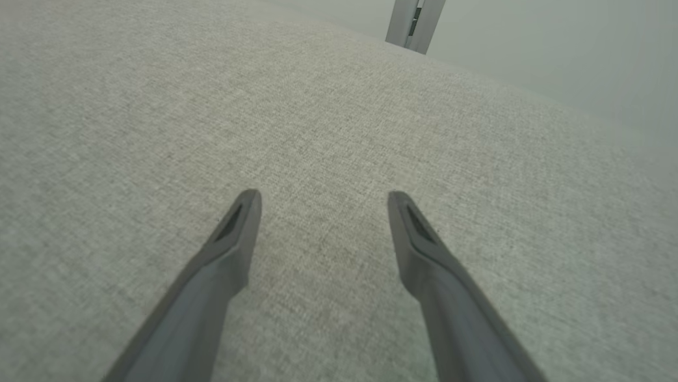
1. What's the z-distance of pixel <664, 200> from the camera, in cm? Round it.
about 17 centimetres
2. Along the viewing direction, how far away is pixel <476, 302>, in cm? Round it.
about 7 centimetres
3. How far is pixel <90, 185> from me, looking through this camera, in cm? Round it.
about 11 centimetres
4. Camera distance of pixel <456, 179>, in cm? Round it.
about 15 centimetres
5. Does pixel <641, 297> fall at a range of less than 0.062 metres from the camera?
nope
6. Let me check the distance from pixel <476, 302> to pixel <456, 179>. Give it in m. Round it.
about 0.08 metres
